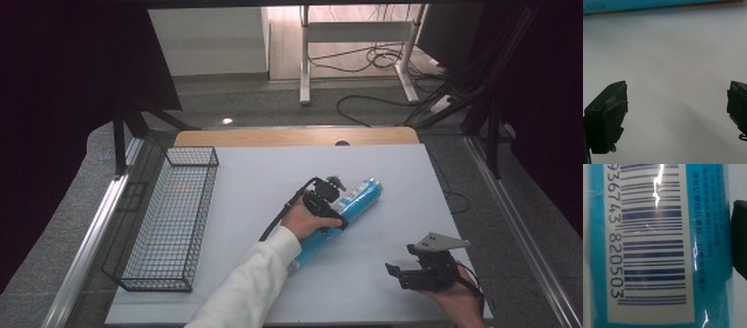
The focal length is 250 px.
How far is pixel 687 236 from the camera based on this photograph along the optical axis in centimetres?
9.2

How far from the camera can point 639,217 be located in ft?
0.291

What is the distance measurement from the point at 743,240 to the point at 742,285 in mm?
67

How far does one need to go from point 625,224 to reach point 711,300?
0.129 feet

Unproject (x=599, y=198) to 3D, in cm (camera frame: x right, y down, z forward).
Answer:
(-2.2, -1.6, 8.0)

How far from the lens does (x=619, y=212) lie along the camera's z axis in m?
0.089

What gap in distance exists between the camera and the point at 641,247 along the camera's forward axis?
0.290ft

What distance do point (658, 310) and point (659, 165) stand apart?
0.052 meters

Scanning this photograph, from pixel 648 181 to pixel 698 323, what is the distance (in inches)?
2.08

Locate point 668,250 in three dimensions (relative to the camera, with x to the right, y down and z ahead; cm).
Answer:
(0.1, 0.2, 9.0)

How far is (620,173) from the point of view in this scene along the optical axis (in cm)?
9.0

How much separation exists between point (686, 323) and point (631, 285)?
2.4cm

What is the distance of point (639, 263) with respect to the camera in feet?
0.290

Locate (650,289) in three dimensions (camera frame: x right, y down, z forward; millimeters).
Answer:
(-6, 15, 89)

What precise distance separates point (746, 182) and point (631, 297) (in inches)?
4.45

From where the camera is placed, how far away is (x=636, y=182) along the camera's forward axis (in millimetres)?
89

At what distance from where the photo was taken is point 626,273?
88 millimetres

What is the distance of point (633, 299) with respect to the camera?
8.8 centimetres
